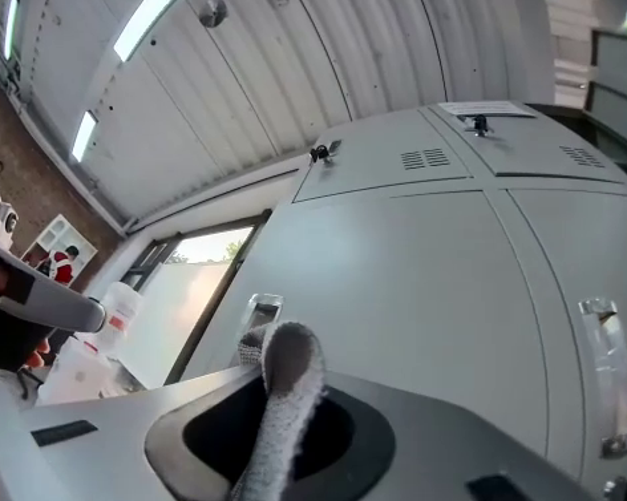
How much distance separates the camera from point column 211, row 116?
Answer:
about 1.61 m
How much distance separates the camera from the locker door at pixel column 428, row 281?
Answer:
about 0.15 m
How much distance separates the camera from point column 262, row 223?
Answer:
about 1.81 m
